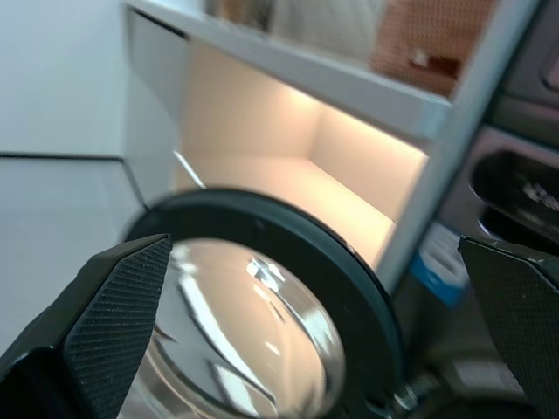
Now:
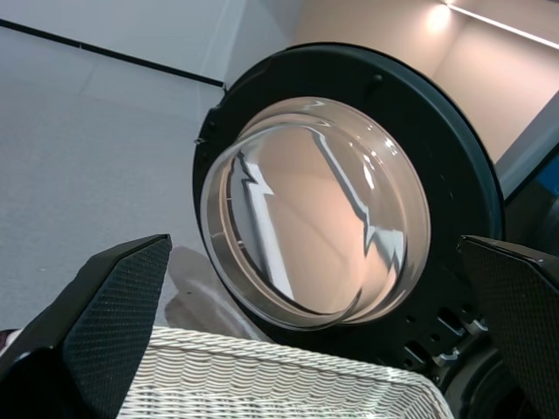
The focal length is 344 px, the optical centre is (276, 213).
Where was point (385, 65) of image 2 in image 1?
[265, 212]
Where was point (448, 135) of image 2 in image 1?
[331, 266]
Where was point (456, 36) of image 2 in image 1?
hidden
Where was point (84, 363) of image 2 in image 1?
on the gripper
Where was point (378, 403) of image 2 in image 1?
out of view
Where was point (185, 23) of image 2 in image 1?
[66, 107]
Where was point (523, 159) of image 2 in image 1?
[396, 258]
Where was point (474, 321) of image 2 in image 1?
[397, 400]
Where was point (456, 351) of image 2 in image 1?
out of view
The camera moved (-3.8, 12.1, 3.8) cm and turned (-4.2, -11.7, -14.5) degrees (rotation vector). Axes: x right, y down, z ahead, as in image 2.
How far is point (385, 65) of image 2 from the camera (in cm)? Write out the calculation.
In image 1: (265, 212)
Lens distortion: small
Corrected for the turn = (265, 212) rotated by (4.2, 11.7, 14.5) degrees = (339, 193)
Shift in y = 193 − 65 = 128 px
Pixels from centre = 193 − 213 = -20 px
Depth = (focal length × move down − pixels from centre × move ahead) ÷ shift = (344 × 12.1 − (-20) × 3.8) ÷ 128 = (4162.4 − (-76)) ÷ 128 = 4238.4 ÷ 128 = 33.1 cm
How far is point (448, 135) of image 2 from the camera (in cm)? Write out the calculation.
In image 1: (331, 266)
Lens distortion: small
Corrected for the turn = (331, 266) rotated by (4.2, 11.7, 14.5) degrees = (392, 264)
Shift in y = 264 − 135 = 129 px
Pixels from centre = 264 − 213 = 51 px
Depth = (focal length × move down − pixels from centre × move ahead) ÷ shift = (344 × 12.1 − 51 × 3.8) ÷ 129 = (4162.4 − 193.8) ÷ 129 = 3968.6 ÷ 129 = 30.8 cm
